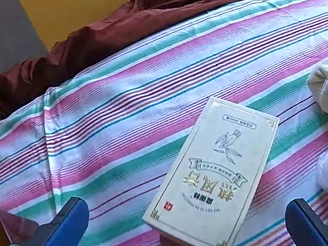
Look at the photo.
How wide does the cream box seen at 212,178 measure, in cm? Around 5.1cm.
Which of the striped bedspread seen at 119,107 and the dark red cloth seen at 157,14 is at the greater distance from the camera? The dark red cloth.
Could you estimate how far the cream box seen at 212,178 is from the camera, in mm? Around 132mm.
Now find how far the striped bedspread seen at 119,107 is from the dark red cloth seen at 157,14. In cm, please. Around 15.9cm.
